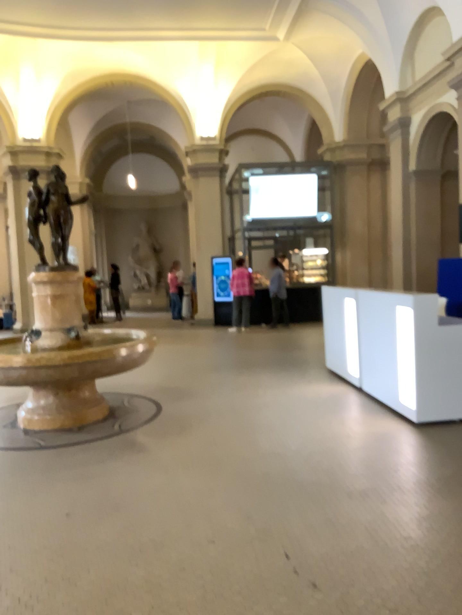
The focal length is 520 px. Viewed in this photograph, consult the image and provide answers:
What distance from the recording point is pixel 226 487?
344 cm

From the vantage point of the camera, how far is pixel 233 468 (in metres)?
3.78

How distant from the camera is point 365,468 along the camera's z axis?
12.0 feet

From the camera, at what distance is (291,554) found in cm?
260

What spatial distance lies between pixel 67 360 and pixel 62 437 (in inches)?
26.7

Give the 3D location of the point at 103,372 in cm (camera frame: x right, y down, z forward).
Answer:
(-115, 60, 466)

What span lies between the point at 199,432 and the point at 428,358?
2.10m

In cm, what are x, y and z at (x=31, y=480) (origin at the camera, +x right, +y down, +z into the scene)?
(-143, 124, 369)

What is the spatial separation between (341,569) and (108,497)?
1.59m

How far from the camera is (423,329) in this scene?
4445mm

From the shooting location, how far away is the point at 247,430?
15.2ft

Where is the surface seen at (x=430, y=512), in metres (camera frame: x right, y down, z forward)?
(1.15, 1.19, 3.01)

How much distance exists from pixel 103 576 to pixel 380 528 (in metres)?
1.46

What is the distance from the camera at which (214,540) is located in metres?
2.77

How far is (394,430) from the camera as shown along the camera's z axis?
4.48 m

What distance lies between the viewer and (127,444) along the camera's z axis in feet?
14.3
